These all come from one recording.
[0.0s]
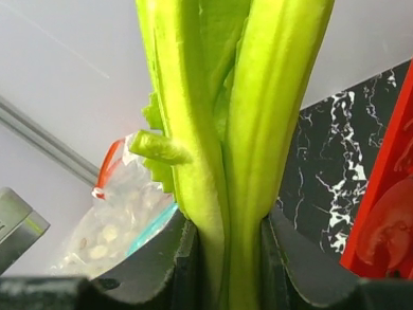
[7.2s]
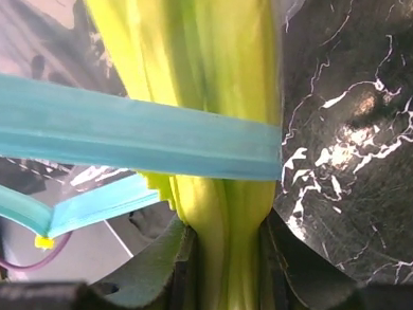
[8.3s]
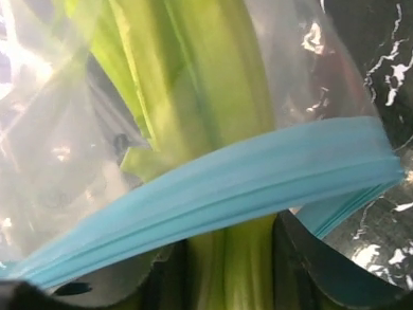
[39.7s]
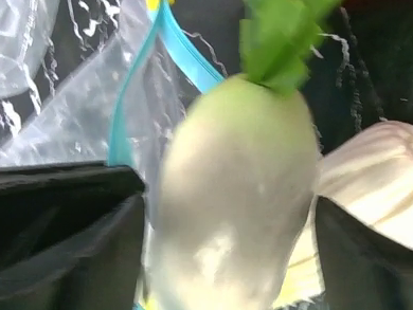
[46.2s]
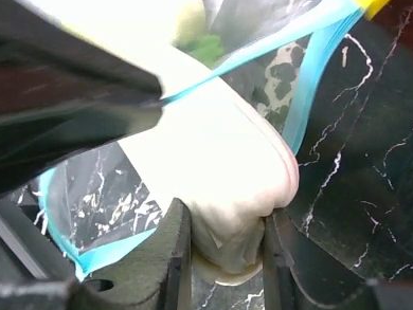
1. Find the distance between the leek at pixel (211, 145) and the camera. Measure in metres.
0.133 meters or so.
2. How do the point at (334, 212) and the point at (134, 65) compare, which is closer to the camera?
That would be the point at (134, 65).
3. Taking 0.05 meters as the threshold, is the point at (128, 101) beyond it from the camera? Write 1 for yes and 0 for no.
1
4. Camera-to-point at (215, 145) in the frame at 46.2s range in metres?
The depth is 0.132 meters.
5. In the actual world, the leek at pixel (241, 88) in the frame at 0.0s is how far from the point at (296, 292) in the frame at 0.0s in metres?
Around 0.051 meters.
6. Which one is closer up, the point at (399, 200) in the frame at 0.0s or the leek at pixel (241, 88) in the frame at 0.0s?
The closer one is the leek at pixel (241, 88) in the frame at 0.0s.
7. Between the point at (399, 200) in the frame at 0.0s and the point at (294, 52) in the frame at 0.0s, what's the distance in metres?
Close to 0.296 meters.
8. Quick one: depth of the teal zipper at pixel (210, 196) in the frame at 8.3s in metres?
Estimated at 0.104 meters.
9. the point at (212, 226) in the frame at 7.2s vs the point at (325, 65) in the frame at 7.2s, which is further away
Probably the point at (325, 65) in the frame at 7.2s.
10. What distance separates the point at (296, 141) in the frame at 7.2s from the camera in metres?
It's about 0.282 meters away.
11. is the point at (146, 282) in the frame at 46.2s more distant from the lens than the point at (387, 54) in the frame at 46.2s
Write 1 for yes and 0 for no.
0
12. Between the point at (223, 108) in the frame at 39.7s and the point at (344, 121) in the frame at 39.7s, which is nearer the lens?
The point at (223, 108) in the frame at 39.7s is closer to the camera.
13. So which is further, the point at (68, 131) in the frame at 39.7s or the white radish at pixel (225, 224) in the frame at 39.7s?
The point at (68, 131) in the frame at 39.7s is further away.
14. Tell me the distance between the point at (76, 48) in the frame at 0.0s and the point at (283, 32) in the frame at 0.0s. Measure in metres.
Best guess: 0.642 meters.
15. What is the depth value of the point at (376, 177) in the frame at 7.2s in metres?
Close to 0.245 meters.
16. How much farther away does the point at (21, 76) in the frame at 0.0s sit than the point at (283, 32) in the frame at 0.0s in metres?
Estimated 0.650 meters.
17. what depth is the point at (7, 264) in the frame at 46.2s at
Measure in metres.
I'd estimate 0.356 meters.
